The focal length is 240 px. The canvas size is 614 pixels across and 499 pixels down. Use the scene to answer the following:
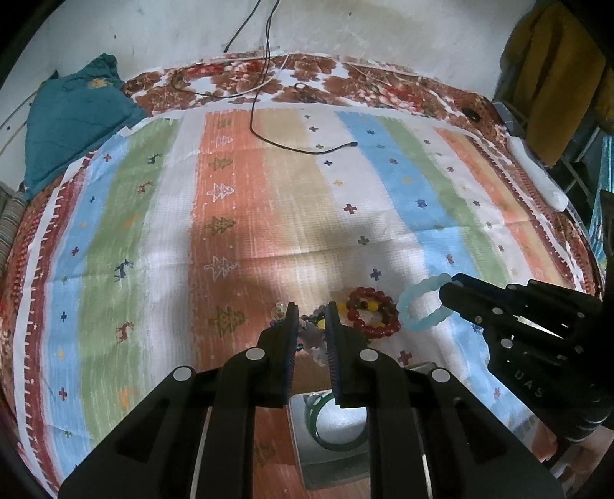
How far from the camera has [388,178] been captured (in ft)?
1.32

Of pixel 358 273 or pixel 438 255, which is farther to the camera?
pixel 438 255

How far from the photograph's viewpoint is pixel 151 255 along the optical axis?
25.5cm

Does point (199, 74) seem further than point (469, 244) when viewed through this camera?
Yes

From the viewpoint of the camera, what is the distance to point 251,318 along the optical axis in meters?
0.24

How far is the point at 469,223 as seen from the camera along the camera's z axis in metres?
0.39

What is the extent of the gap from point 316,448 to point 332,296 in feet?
0.58

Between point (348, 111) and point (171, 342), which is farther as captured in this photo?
point (348, 111)

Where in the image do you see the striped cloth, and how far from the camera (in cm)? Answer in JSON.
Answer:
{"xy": [238, 215], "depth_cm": 31.3}

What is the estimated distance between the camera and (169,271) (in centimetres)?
25.1

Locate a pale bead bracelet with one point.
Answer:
(310, 333)

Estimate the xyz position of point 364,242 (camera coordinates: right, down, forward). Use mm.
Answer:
(73, -16, 320)

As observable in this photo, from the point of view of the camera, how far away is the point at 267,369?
0.07 m

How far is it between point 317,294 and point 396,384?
21.6cm

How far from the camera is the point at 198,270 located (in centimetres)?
26.0

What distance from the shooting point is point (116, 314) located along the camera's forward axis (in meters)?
0.21

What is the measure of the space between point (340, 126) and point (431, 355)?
0.48 metres

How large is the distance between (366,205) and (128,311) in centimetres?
36.8

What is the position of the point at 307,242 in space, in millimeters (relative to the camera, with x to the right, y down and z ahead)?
(-5, -15, 309)
